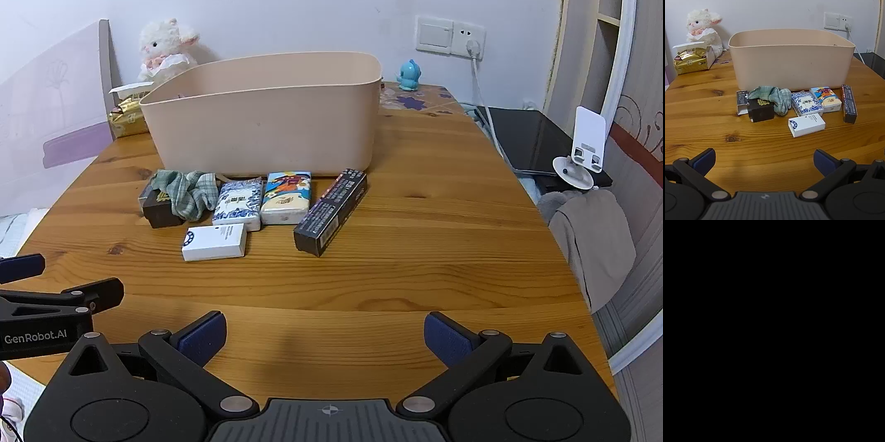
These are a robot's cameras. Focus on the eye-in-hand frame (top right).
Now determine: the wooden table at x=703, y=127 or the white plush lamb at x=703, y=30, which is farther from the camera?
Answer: the white plush lamb
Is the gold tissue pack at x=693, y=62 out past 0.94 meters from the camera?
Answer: no
